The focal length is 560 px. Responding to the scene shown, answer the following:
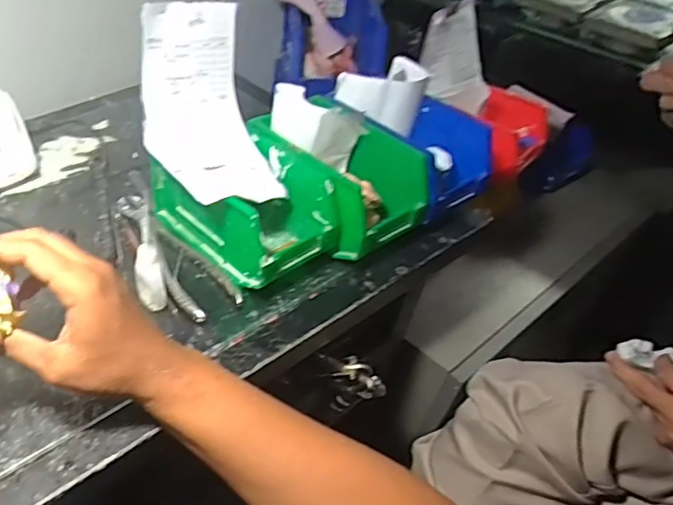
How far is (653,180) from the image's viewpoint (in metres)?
1.155

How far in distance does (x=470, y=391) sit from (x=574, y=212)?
1.292 feet

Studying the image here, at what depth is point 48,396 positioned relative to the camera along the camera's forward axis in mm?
392

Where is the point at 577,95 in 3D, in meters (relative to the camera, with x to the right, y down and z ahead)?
(0.379, -0.250, 1.086)

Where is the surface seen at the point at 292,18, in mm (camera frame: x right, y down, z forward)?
(-77, -353, 920)

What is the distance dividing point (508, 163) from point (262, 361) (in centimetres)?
52.1

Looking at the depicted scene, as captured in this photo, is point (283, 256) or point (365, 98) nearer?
point (283, 256)

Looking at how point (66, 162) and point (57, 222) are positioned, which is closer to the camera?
point (57, 222)

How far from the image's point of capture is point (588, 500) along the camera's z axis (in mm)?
649

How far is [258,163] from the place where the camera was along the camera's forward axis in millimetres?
552

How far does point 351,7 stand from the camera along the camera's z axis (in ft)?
3.200

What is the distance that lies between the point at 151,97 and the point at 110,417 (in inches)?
10.88

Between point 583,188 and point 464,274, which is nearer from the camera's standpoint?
point 464,274

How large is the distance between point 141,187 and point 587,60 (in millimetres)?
766

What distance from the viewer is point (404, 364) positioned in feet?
2.346

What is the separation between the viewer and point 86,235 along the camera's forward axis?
530 millimetres

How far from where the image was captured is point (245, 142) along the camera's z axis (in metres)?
0.556

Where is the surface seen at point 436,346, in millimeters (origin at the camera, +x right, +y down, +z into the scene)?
(121, 125, 763)

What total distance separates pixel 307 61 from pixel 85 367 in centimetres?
66.2

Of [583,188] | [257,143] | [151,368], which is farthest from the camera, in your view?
[583,188]

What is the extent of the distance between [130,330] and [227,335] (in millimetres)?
130

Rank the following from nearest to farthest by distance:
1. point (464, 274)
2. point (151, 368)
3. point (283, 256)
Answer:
point (151, 368), point (283, 256), point (464, 274)

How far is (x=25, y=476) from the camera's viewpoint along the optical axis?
342 millimetres
